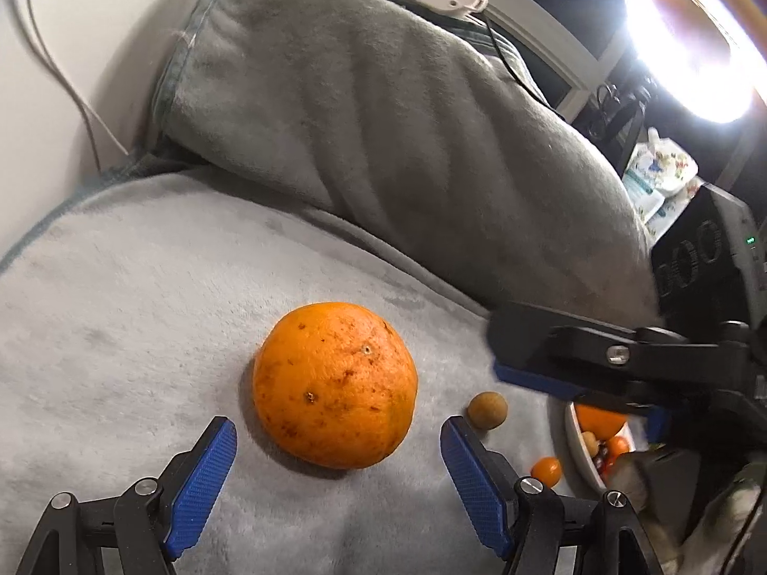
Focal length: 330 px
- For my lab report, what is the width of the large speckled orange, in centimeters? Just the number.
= 7
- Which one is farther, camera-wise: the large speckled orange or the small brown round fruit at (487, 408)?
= small brown round fruit
